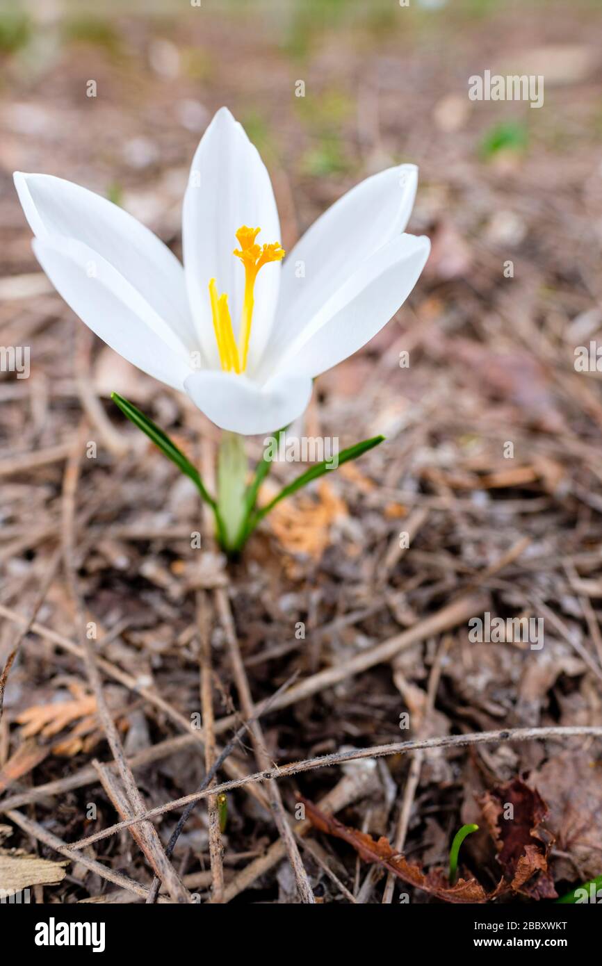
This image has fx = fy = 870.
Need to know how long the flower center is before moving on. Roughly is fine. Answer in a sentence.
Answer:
The real-world length of the flower center comes to approximately 1 inch.
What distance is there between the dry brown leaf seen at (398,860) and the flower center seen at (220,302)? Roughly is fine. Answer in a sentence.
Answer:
In the real scene, the dry brown leaf seen at (398,860) and the flower center seen at (220,302) are separated by 3 inches, point to point.
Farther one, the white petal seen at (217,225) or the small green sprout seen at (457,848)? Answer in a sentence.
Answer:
Looking at the white petal seen at (217,225) and the small green sprout seen at (457,848), the one further back is the white petal.
